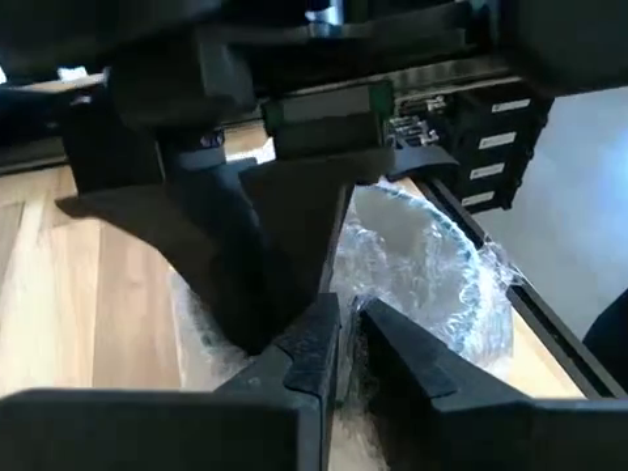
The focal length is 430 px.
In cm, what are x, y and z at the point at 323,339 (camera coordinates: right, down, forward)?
(0.2, 1.9, 7.7)

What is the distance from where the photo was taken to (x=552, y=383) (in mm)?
199

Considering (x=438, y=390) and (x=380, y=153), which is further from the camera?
(x=380, y=153)

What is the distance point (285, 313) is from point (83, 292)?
165mm

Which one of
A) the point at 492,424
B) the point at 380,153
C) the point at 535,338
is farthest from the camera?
the point at 535,338

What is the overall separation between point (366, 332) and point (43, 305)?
222mm

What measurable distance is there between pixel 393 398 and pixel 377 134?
0.196ft

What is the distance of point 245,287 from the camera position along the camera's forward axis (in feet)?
0.415

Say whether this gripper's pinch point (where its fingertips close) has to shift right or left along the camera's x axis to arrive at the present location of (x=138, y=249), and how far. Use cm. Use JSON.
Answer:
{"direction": "left", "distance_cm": 12.0}

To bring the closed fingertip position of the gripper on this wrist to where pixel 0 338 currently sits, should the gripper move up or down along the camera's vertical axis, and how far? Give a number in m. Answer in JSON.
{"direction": "down", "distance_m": 0.035}

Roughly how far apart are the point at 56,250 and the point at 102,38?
0.247m

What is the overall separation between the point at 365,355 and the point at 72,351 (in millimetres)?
188

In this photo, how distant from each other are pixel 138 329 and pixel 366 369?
0.173 metres

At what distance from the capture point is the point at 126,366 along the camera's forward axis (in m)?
0.209

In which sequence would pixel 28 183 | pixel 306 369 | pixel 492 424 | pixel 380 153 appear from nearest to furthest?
1. pixel 492 424
2. pixel 306 369
3. pixel 380 153
4. pixel 28 183

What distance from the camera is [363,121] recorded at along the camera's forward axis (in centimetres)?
10.0

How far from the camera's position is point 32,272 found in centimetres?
25.4

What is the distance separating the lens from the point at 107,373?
0.207 metres

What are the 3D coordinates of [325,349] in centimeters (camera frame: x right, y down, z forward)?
(0.2, 2.0, 7.3)

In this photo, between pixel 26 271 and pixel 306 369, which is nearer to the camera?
pixel 306 369

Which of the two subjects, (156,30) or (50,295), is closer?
(156,30)

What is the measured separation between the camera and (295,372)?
0.065 m

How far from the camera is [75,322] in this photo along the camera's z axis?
228 millimetres

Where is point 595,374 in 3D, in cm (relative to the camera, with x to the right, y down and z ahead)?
(13.3, 6.6, 19.9)

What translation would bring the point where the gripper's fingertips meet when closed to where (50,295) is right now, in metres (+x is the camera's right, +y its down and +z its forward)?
(-0.162, 0.015, 0.133)

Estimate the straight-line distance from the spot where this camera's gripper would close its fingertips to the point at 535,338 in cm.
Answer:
15.4

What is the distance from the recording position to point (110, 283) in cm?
24.6
